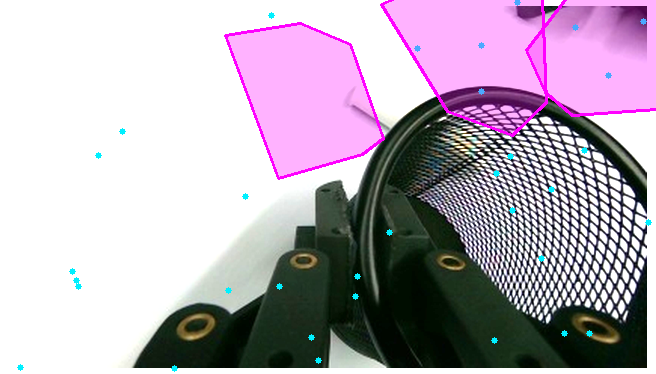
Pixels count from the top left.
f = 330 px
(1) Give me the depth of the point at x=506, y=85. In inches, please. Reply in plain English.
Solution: It's about 9.4 inches away.
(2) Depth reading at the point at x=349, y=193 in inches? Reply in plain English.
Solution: It's roughly 7.6 inches from the lens.
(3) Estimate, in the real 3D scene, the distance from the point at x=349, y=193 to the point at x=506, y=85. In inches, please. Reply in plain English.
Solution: My estimate is 5.9 inches.
